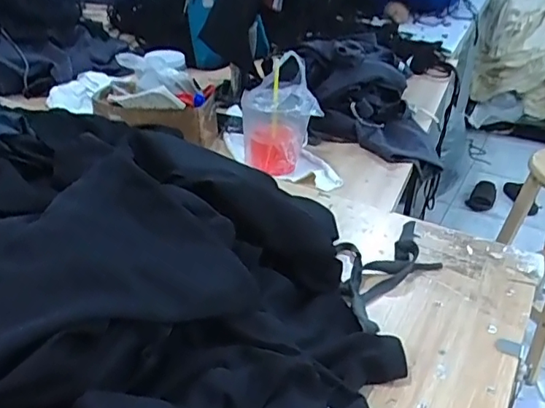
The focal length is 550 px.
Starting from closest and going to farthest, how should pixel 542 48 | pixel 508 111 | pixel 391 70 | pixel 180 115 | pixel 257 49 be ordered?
pixel 180 115
pixel 391 70
pixel 257 49
pixel 542 48
pixel 508 111

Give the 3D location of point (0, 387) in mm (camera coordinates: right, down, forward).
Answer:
(-162, 110, 325)

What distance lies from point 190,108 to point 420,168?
1.531ft

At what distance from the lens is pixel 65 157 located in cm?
57.8

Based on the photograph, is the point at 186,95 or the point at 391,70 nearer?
the point at 186,95

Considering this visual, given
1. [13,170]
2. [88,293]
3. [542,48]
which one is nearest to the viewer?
[88,293]

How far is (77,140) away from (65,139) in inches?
0.51

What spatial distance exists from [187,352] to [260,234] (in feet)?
0.578

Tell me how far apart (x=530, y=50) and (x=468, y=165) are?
52.6 centimetres

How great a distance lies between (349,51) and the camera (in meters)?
1.121

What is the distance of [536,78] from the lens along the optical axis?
2.241m

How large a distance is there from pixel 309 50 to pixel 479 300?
26.06 inches

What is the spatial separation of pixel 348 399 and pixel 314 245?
0.184 meters

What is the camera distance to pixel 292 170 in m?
1.023

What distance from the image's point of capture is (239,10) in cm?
94.4

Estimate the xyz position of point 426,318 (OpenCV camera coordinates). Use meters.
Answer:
(0.180, 0.133, 0.637)

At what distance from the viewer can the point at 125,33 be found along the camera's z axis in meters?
1.690

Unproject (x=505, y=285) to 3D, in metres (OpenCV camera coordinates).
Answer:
(0.295, 0.104, 0.691)

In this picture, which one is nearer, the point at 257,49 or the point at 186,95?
the point at 186,95

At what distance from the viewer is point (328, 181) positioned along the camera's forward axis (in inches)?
38.65

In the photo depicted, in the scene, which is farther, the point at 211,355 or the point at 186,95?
the point at 186,95

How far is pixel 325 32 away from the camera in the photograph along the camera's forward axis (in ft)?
5.159

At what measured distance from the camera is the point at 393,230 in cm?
80.1
